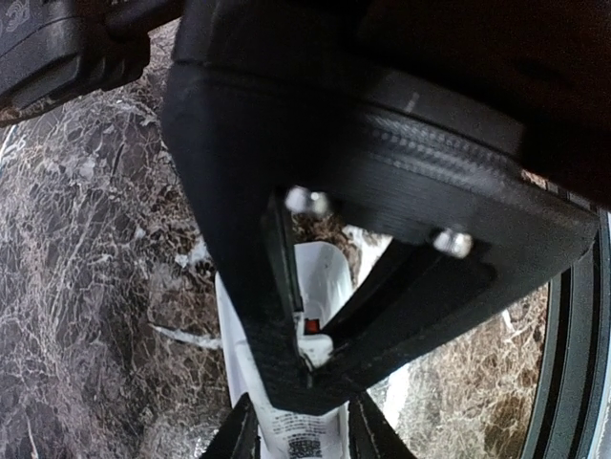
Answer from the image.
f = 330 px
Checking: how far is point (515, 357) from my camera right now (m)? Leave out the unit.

0.121

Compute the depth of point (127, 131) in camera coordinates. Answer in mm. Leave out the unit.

151

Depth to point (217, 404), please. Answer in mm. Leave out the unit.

116

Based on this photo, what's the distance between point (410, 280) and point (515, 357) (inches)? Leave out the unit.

4.2

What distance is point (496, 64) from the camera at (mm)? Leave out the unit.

25

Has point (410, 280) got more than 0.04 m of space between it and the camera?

yes

